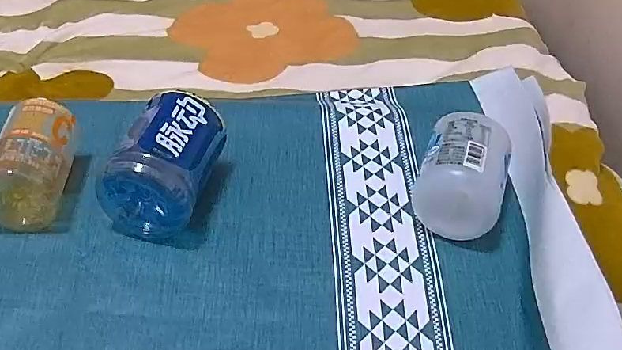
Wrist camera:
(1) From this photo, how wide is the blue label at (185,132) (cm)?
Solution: 5.8 centimeters.
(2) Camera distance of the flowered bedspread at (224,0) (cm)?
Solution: 94.3 centimeters.
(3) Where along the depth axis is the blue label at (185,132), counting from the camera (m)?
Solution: 0.388 meters.
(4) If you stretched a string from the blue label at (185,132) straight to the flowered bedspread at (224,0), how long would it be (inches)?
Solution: 25.9 inches.
